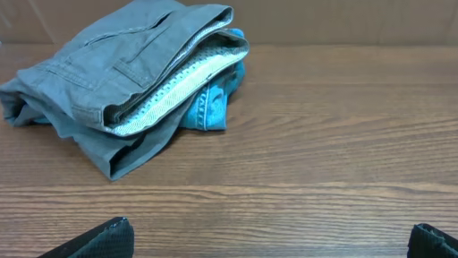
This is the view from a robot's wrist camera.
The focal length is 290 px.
Seen from the wrist camera, the light blue garment at (205, 116) is offset from the fingertips by 3.3 inches left.
The forward offset of the light blue garment at (205, 116) from the gripper's fingertips along the approach axis is 10.4 inches.
